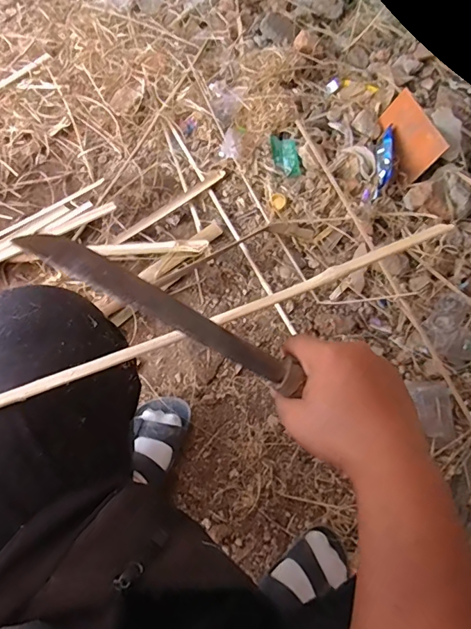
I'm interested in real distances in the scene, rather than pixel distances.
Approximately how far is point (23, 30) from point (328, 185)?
0.986m

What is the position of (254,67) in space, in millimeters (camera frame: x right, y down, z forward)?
(49, -633, 1109)

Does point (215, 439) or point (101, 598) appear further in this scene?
point (215, 439)

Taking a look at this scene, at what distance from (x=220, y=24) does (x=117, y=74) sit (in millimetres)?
348

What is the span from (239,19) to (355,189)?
64.9 centimetres

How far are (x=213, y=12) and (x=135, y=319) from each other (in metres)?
0.969

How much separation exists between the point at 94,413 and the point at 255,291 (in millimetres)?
562

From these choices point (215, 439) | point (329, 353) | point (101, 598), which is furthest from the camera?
point (215, 439)

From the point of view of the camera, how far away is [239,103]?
1.065 metres

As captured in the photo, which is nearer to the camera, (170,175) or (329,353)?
(329,353)

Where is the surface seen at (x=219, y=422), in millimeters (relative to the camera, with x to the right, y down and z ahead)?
(-29, 195, 779)

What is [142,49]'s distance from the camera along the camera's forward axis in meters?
1.139

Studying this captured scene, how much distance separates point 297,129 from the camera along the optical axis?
3.331 feet

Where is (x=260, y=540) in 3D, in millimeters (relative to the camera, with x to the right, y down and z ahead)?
(40, 366, 700)

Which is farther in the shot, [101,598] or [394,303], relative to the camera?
[394,303]

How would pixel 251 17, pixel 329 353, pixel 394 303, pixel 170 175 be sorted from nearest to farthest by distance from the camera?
pixel 329 353
pixel 394 303
pixel 170 175
pixel 251 17

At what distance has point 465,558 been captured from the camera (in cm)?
25.6

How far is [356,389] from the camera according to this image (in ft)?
0.996

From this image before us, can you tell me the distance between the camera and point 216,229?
0.969m

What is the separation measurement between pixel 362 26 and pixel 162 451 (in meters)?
1.283

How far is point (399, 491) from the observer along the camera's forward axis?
10.29 inches

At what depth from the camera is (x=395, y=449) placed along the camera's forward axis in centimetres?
27.6

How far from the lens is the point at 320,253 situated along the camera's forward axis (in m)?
0.939
